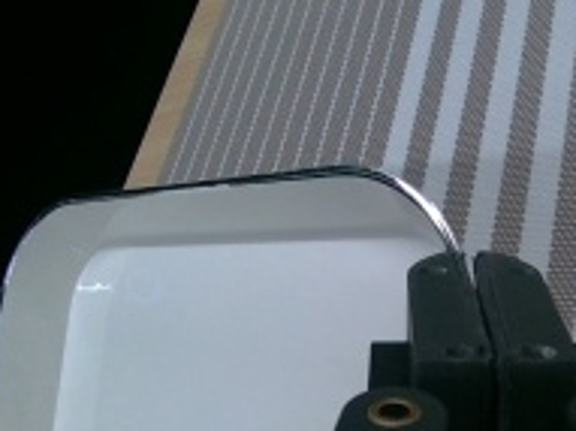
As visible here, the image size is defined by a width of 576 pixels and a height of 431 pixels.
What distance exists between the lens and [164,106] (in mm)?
417

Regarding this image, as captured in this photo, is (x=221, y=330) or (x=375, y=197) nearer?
(x=375, y=197)

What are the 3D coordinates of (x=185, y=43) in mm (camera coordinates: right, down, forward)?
(-61, -106, 435)

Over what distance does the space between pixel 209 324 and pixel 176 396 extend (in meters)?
0.021

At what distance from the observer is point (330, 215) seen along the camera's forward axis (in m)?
0.158

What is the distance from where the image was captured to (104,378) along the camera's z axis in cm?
19.1

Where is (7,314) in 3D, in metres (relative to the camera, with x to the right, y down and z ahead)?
(-0.077, 0.029, 0.200)

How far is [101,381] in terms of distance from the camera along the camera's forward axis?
192 mm

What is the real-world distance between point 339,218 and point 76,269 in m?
0.088

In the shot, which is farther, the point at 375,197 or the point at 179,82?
the point at 179,82

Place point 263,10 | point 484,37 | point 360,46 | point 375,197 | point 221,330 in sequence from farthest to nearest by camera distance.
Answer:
point 263,10, point 360,46, point 484,37, point 221,330, point 375,197

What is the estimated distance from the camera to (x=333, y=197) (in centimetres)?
15.0

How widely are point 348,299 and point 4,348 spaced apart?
10.4 cm

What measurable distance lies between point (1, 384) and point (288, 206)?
0.098 meters

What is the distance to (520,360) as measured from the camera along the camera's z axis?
7.1cm

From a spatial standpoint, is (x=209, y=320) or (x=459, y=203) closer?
(x=209, y=320)

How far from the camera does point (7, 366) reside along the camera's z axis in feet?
0.645

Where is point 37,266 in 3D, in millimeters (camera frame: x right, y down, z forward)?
(-69, 15, 201)

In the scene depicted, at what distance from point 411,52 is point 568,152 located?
0.102 meters

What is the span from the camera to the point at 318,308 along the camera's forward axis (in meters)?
0.157

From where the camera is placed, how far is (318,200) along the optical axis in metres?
0.154

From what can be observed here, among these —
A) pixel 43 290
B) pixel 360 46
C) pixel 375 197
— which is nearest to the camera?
pixel 375 197

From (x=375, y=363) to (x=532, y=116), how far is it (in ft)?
0.608
